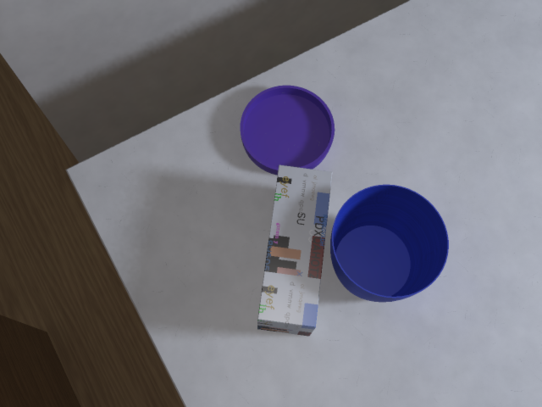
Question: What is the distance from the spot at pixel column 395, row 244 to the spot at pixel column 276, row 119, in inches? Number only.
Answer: 9.8

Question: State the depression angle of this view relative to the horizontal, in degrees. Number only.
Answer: 71

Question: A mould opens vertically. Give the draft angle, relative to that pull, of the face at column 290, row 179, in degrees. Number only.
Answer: 90

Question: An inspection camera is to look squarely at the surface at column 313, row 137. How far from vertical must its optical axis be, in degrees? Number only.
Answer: 0

